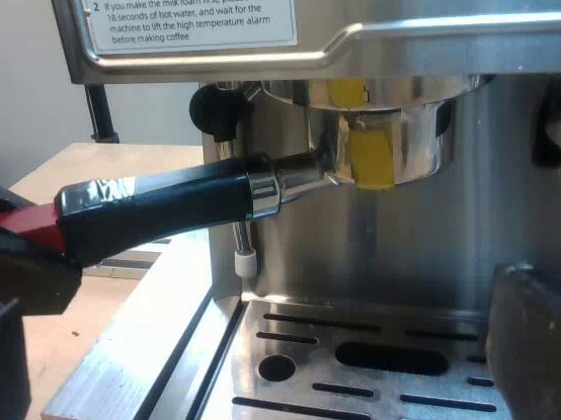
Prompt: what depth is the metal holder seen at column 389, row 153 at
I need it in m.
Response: 0.24 meters

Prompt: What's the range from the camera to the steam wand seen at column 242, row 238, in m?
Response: 0.35 meters

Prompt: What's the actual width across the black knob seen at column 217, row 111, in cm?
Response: 3 centimeters

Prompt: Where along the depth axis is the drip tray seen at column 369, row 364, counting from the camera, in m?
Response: 0.32 meters

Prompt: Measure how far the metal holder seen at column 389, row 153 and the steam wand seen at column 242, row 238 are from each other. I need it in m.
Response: 0.13 meters

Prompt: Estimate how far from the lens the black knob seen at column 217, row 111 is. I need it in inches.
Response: 13 inches

